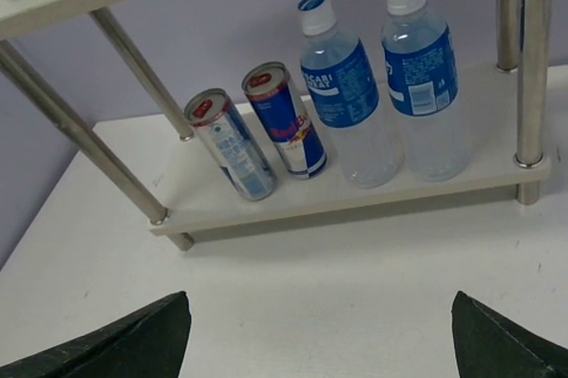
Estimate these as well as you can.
Operator: Is the metal shelf leg @ <529, 60> left or right of the robot hand?
Robot: Right
Operator: Please say whether the can @ <269, 87> lies to the right of the robot's hand. Answer yes or no.
Robot: No
Operator: The metal shelf leg @ <529, 60> — depth?
Robot: ~38.2 cm
